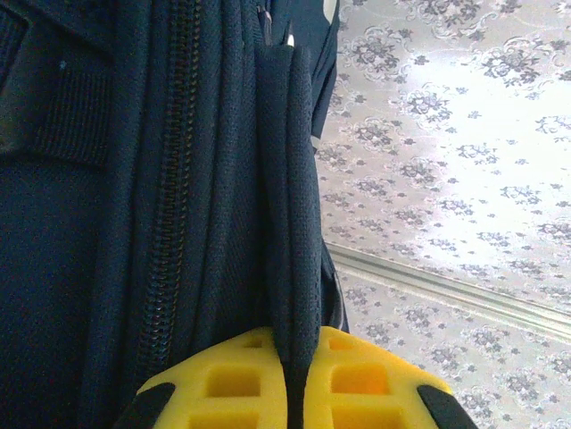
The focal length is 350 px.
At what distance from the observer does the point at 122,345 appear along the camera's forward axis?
7.8 centimetres

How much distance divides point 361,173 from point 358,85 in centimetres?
17.2

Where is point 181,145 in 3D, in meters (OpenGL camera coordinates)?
(-0.022, 0.015, -0.074)

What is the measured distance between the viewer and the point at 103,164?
8.2 centimetres

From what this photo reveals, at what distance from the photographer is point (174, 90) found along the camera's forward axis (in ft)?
0.241

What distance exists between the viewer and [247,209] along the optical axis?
0.082 m

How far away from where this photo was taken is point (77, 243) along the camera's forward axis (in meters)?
0.083

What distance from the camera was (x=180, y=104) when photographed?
0.243 feet

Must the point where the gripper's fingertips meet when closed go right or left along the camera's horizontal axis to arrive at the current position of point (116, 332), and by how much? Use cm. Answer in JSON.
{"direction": "left", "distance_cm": 3.9}

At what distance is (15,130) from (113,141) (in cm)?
2.2

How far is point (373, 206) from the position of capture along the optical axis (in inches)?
24.72

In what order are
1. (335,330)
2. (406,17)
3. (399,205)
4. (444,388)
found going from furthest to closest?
(399,205) → (406,17) → (335,330) → (444,388)

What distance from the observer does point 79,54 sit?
8.1cm

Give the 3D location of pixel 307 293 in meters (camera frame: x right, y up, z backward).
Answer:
(0.005, -0.016, -0.071)

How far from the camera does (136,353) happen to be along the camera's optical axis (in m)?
0.076

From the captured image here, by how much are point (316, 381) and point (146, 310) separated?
0.039 metres

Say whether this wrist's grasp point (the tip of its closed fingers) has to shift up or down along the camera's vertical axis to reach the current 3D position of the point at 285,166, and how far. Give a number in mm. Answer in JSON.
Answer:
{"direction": "up", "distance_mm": 45}

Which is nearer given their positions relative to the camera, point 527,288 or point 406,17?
point 406,17

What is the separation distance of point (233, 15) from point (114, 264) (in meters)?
0.060

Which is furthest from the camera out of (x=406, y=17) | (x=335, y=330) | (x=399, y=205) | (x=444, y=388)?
(x=399, y=205)

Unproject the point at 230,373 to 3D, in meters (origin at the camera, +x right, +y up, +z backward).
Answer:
(-0.011, -0.032, -0.070)

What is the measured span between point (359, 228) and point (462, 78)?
1.303 feet

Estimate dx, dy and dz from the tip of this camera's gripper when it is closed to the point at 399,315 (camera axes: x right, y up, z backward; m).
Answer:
(0.248, -0.182, -0.661)

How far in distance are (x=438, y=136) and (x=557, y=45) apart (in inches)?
5.90

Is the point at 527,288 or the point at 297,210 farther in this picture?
the point at 527,288

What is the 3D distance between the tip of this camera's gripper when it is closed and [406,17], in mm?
348
